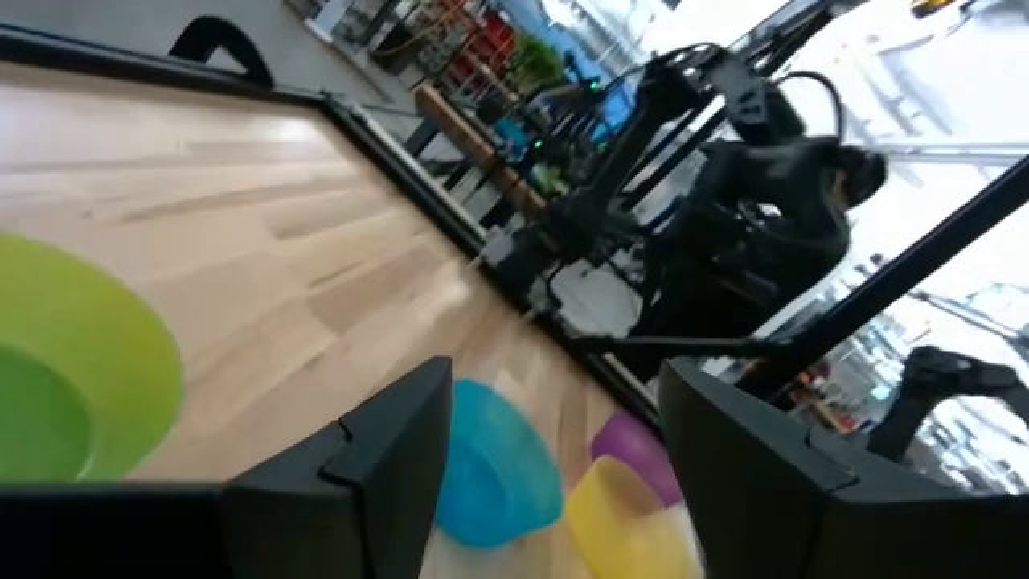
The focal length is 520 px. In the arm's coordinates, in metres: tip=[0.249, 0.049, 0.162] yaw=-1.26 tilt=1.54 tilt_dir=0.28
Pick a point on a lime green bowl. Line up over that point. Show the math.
Lime green bowl: pixel (73, 386)
Going straight down, the gripper lands: below the picture
Offset right in the picture ≈ -0.107 m
Offset up in the picture ≈ 0.098 m
Picture right, in the arm's axes = (cos(yaw), sin(yaw)) = (cos(-1.26), sin(-1.26)) = (0.306, -0.952)
Picture up, in the arm's axes = (-sin(yaw), cos(yaw)) = (0.952, 0.306)
Move = offset right × picture right + offset up × picture up = -0.107 × (0.306, -0.952) + 0.098 × (0.952, 0.306) = (0.061, 0.132) m
Target = tip + move = (0.249, 0.049) + (0.061, 0.132) = (0.310, 0.181) m
Distance to move = √(0.061² + 0.132²) = 0.145 m
Lined up before moving (within 0.02 m)? 0.145 ≥ 0.02, so no
